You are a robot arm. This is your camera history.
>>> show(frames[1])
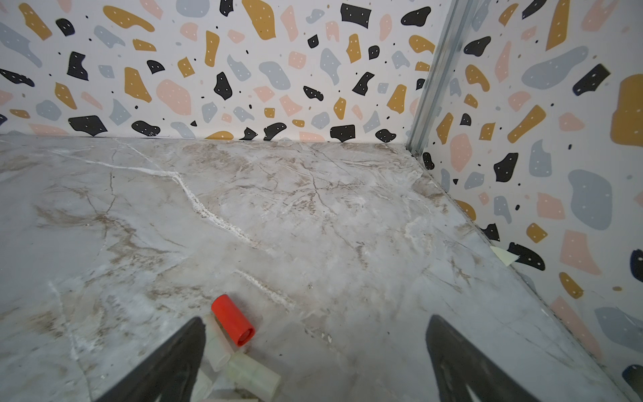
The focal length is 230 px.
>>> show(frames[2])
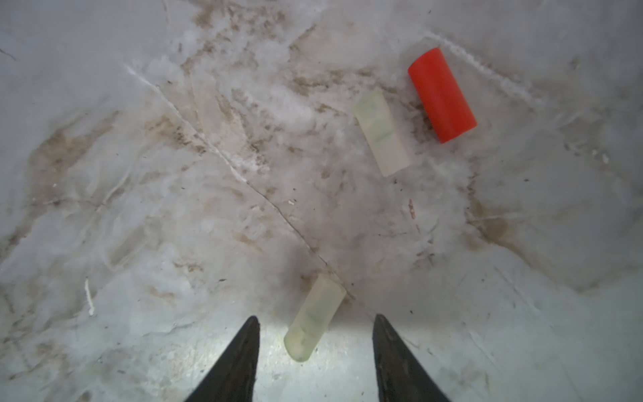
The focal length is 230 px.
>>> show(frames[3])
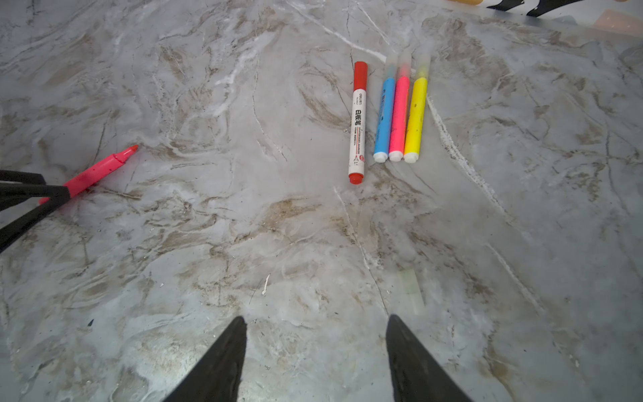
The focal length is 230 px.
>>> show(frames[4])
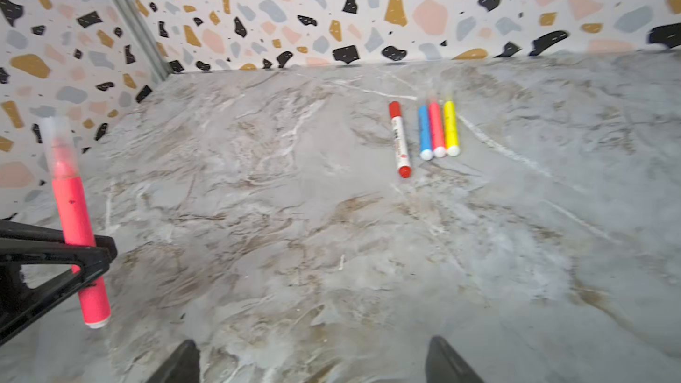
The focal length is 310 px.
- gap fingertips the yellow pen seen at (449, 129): 38.8 cm.
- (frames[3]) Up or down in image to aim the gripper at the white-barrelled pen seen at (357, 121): Up.
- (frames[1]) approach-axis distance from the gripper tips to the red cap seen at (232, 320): 5.4 cm.
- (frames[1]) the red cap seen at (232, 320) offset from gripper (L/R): Left: 6.3 cm.
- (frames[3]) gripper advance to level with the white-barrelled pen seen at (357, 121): 20.3 cm.
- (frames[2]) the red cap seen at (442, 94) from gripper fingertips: 11.1 cm.
